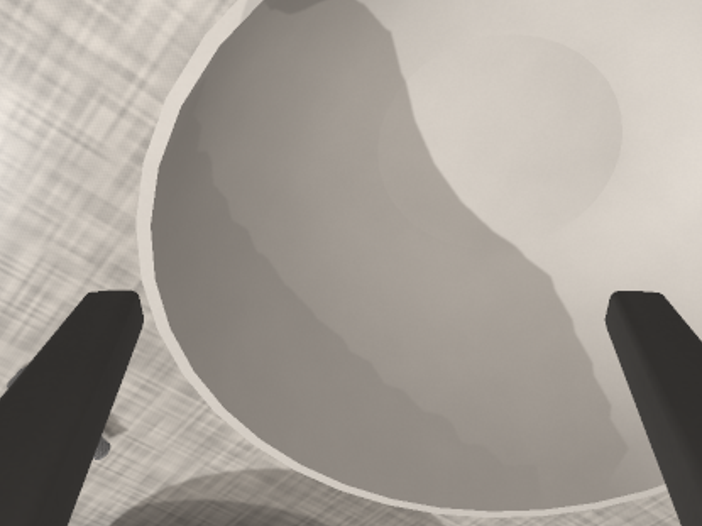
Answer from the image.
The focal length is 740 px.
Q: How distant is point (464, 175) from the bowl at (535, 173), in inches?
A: 0.8 inches
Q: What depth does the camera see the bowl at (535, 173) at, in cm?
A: 21.0 centimetres
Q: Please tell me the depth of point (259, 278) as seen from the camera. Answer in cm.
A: 20.4 centimetres
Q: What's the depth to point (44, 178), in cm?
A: 22.1 centimetres
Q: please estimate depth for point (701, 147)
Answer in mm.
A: 196 millimetres
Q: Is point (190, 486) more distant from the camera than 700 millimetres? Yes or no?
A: no
